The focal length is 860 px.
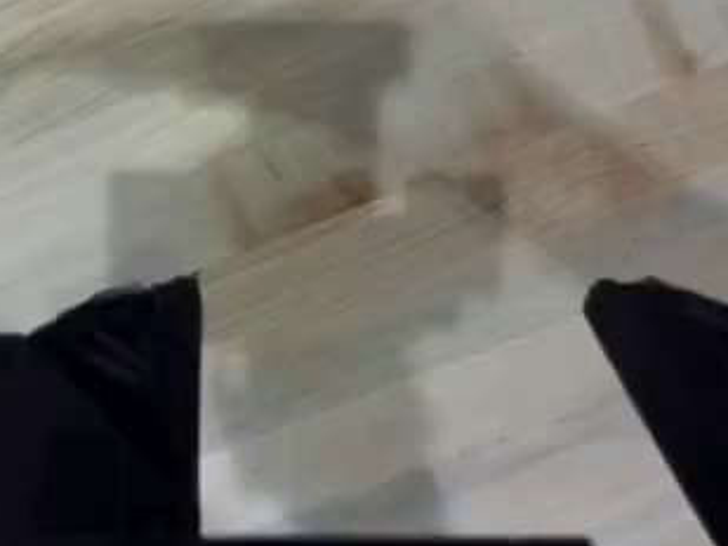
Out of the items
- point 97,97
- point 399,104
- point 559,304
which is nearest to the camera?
point 97,97

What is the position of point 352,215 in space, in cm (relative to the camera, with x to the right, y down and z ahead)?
(-0.7, -2.9, 43.4)

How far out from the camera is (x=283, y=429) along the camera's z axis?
0.445m

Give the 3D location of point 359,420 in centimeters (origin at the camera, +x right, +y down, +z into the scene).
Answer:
(-0.4, 7.5, 45.1)

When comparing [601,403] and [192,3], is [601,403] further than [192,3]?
Yes

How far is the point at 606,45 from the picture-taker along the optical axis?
44.3 cm

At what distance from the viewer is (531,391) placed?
46.4cm

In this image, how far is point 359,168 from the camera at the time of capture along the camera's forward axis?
43.1cm

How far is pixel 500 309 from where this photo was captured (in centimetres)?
45.4

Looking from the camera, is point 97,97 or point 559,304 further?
point 559,304

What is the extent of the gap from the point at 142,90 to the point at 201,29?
0.041 metres

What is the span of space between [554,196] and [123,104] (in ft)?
0.717

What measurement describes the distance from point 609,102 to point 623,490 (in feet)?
0.651

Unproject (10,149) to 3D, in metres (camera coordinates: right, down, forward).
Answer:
(-0.174, -0.061, 0.400)

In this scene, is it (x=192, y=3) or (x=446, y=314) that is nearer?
(x=192, y=3)

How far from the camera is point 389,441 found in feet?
1.493

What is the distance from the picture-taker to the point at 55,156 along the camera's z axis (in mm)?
404

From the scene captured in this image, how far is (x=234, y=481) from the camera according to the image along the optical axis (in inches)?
17.50

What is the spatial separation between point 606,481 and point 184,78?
29.8 centimetres

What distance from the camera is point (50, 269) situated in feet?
1.351

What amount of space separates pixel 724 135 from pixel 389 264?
0.573 feet

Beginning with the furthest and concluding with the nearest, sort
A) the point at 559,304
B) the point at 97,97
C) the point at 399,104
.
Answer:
the point at 559,304
the point at 399,104
the point at 97,97

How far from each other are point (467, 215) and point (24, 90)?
22.8cm
